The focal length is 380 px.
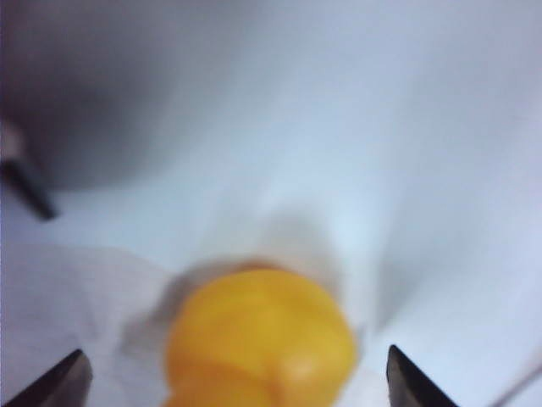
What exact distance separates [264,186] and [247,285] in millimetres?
26

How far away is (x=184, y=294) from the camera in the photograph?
0.108 meters

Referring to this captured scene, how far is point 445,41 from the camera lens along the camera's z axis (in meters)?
0.092

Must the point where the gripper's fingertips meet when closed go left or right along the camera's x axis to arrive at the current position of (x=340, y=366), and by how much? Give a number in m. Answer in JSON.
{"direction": "right", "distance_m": 0.024}

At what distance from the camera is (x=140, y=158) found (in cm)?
9.8

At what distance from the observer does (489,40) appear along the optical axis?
0.092 metres

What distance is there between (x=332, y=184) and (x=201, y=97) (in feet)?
0.129

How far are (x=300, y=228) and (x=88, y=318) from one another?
0.212 feet

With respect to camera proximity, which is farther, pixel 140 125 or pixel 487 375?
pixel 487 375

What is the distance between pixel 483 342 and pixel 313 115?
8.4 cm

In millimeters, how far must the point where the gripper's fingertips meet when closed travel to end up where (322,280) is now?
29

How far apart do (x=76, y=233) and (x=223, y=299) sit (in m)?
0.044

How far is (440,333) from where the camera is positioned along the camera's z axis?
11.3 cm

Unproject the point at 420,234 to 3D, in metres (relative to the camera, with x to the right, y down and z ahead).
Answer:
(0.039, 0.009, 0.105)

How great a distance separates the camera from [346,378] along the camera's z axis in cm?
9.3

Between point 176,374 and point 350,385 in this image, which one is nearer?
point 176,374

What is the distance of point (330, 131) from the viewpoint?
0.097m

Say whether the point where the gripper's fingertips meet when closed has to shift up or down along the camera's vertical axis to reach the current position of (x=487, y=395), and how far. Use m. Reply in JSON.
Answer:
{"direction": "down", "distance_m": 0.023}

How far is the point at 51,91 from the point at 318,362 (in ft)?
0.292

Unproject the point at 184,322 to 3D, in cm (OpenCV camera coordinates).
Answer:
(-2.2, 2.9, 9.3)

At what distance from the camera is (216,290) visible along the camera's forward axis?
0.094 metres

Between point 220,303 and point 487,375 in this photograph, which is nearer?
point 220,303

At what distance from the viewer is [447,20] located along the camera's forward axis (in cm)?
9.1

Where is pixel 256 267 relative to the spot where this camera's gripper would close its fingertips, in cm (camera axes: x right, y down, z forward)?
(0.3, -1.9, 1.0)

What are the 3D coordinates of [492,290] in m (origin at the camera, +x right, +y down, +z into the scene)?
(0.061, 0.025, 0.110)
